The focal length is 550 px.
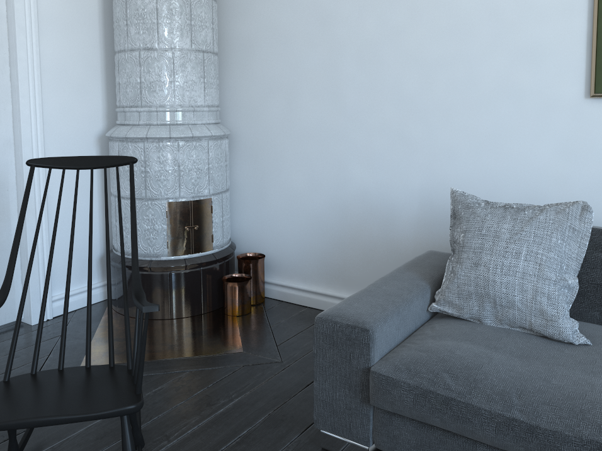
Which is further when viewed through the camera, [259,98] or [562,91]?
[259,98]

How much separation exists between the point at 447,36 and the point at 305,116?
36.5 inches

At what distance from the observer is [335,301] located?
3256 millimetres

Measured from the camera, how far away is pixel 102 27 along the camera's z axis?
3250 mm

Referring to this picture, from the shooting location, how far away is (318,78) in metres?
3.07

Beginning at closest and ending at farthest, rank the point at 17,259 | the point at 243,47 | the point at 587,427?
the point at 587,427 < the point at 17,259 < the point at 243,47

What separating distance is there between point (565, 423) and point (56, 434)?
1719mm

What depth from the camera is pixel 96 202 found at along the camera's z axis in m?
3.40

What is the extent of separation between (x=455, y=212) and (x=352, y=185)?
0.93 m

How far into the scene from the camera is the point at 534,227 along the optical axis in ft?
6.61

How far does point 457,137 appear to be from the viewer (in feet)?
8.81

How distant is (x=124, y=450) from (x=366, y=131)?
1.96 metres

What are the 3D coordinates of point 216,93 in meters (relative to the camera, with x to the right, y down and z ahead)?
(-0.51, -0.79, 3.27)

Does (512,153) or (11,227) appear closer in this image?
(512,153)

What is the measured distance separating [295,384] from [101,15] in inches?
94.2

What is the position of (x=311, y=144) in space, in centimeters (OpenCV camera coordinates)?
(6, -47, 318)

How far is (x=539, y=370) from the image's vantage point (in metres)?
1.74

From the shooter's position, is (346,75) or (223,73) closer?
(346,75)

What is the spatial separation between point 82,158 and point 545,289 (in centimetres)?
174

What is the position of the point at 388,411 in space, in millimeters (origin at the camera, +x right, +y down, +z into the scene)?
(278, 583, 1831)

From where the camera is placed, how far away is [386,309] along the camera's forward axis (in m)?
1.95

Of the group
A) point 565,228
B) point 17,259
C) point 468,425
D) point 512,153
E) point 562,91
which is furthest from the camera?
point 17,259

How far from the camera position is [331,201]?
3.17 meters
